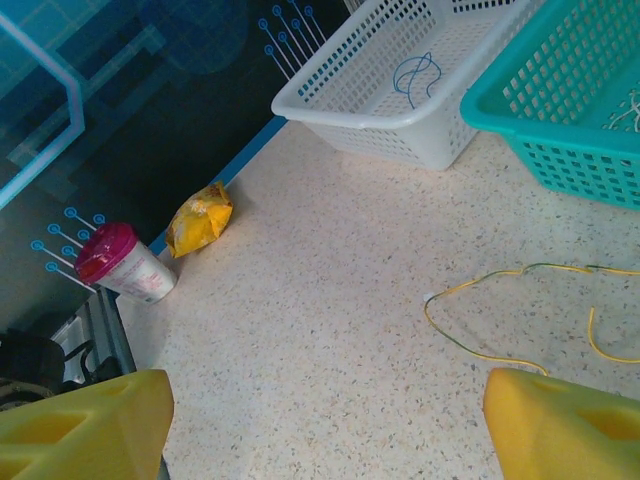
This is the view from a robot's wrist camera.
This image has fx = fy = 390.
Point (456, 199) vs point (543, 218): is the first one nearer the camera?

No.

At what distance from the camera does point (245, 216) appear? No need to be exact.

That's 23 in.

How far away from the viewer does point (269, 221) sit? No need to be exact.

Its depth is about 21 in.

What depth would a depth sensor at the camera report for point (373, 324)? No need to be exact.

About 14 in from the camera.

point (441, 150) further than 6.1 in from cam

Yes.

How far is point (625, 52) from me, looking through this camera? No need to be exact.

14 in.

Measure how far point (441, 150) and point (269, 221) are from each other. No need to be exact.

About 10 in.

